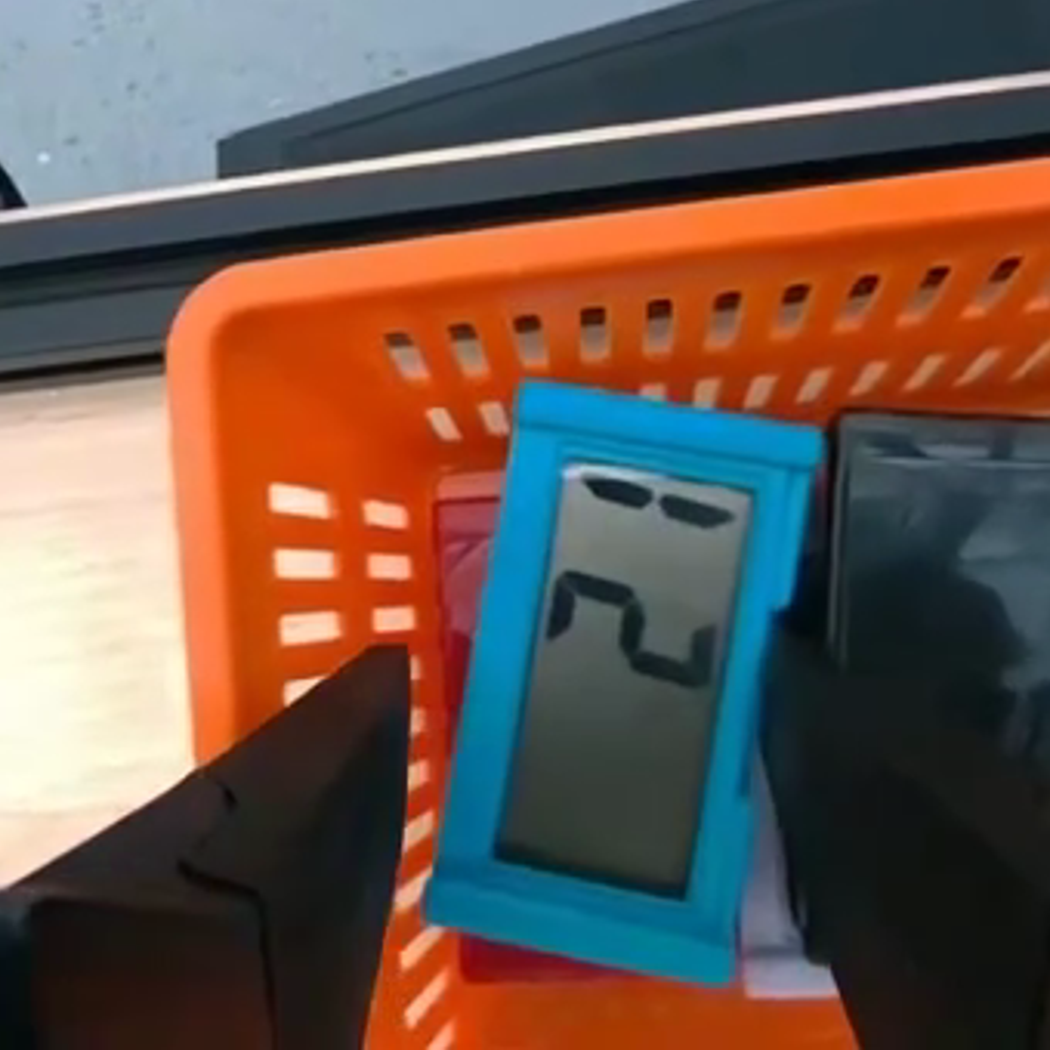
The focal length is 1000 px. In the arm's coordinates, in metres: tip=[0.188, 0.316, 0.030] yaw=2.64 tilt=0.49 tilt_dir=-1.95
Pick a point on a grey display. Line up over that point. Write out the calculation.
Grey display: pixel (622, 680)
Where the gripper would land: (582, 679)
Offset right in the picture ≈ 0.004 m
Offset up in the picture ≈ 0.000 m
Picture right, in the arm's axes = (cos(yaw), sin(yaw)) = (cos(2.64), sin(2.64)) = (-0.877, 0.481)
Picture up, in the arm's axes = (-sin(yaw), cos(yaw)) = (-0.481, -0.877)
Move = offset right × picture right + offset up × picture up = 0.004 × (-0.877, 0.481) + 0.000 × (-0.481, -0.877) = (-0.004, 0.002) m
Goal = tip + move = (0.188, 0.316) + (-0.004, 0.002) = (0.184, 0.318) m
Distance to move = √((-0.004)² + 0.002²) = 0.004 m
Lined up to begin with (within 0.02 m)? 0.004 < 0.02, so yes
